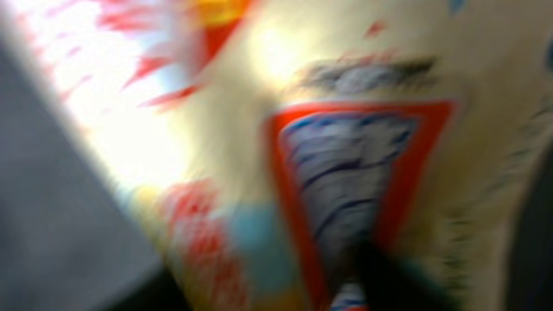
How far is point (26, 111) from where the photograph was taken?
0.081 metres

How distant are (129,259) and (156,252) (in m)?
0.011

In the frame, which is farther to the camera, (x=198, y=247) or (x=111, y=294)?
(x=111, y=294)

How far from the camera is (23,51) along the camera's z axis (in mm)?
77

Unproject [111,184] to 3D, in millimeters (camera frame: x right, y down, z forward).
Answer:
(-54, 9, 90)

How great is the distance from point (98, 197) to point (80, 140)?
0.77 inches

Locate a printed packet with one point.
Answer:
(346, 173)

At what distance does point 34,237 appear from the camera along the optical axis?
0.096 metres

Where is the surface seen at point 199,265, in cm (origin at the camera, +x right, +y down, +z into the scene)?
(-2.3, 3.1, 8.0)

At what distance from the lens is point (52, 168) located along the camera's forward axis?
8.8 centimetres

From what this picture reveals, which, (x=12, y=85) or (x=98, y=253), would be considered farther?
(x=98, y=253)

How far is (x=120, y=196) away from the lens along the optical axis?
3.62 inches

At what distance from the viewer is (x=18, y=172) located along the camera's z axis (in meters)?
0.088

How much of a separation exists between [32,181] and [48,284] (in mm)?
43

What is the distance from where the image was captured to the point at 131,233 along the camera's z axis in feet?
0.320

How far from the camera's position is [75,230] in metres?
0.096
